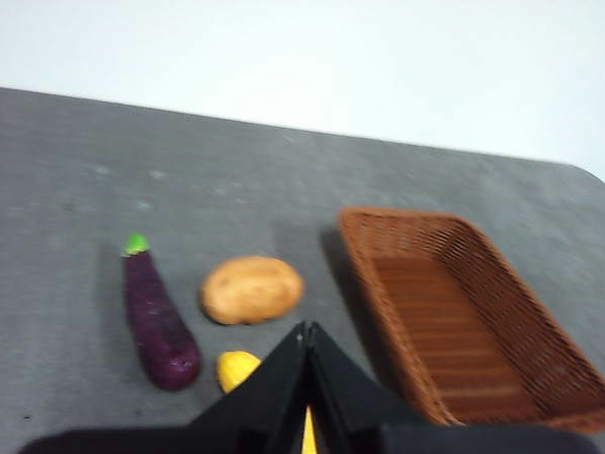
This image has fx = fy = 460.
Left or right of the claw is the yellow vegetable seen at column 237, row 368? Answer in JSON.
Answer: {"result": "left"}
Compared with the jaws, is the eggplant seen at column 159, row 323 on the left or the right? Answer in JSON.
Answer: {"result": "left"}
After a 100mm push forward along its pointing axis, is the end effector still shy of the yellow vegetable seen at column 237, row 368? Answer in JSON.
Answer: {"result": true}
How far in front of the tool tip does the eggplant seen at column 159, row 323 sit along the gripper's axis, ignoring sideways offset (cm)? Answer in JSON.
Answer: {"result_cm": 20.6}
